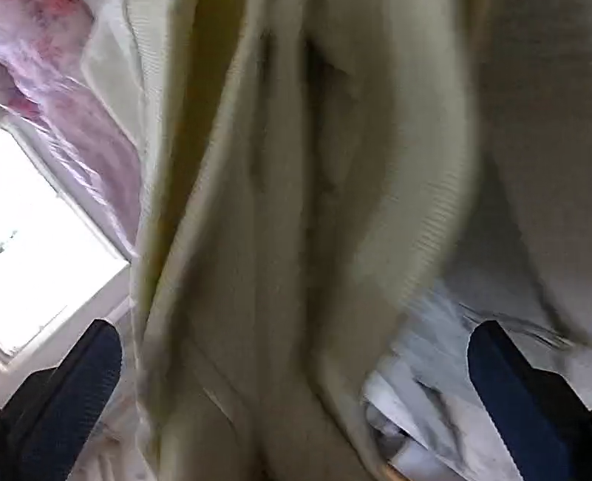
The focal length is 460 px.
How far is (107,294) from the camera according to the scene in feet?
10.59

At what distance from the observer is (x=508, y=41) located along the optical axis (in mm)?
131

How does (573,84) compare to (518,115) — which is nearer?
(573,84)

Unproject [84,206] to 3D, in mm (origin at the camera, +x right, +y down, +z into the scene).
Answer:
(-1556, -230, 3102)

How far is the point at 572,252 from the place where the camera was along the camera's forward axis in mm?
185

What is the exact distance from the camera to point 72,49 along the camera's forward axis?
61.4 centimetres

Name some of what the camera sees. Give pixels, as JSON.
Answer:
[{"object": "window", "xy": [4, 229]}, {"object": "sweatshirt", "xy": [292, 179]}]

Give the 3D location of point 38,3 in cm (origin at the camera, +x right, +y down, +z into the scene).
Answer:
(-40.6, -36.4, 56.0)

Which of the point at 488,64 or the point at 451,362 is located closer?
the point at 488,64

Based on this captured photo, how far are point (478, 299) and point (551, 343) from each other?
0.200 feet

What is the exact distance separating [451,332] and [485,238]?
0.17 m

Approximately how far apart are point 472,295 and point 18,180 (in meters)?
3.42

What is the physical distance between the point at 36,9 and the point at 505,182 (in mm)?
711

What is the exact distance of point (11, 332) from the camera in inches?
121.49

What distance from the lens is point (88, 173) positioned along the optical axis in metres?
0.87

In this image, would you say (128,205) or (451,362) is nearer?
(451,362)

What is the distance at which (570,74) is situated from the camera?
0.398 feet

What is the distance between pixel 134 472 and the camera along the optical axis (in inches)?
116.18
